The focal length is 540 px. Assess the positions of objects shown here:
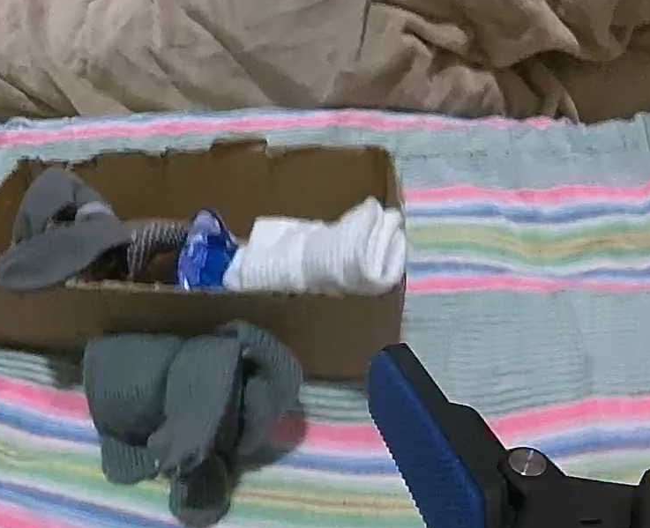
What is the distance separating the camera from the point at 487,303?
0.315 m

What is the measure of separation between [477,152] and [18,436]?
1.200ft

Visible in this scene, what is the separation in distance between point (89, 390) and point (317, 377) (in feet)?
0.377

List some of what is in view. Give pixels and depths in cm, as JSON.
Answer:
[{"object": "box", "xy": [188, 318], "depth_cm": 24.5}, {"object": "striped towel", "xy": [585, 258], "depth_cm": 35.3}]

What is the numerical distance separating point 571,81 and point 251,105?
11.56 inches

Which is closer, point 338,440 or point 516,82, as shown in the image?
point 338,440

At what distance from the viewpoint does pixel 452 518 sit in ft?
0.270

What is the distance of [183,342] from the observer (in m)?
0.243

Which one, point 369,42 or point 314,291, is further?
point 369,42

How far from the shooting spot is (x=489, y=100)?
0.447m

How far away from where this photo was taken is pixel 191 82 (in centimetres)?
45.5

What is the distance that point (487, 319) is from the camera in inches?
12.08

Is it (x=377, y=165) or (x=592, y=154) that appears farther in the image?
(x=592, y=154)

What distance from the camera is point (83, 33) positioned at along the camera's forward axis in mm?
472

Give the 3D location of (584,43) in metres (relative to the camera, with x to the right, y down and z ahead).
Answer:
(0.239, -0.178, 0.412)

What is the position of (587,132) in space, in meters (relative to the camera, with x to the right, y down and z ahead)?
(0.223, -0.098, 0.404)

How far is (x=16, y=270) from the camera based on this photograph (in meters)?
0.225

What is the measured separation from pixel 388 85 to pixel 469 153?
0.284 feet
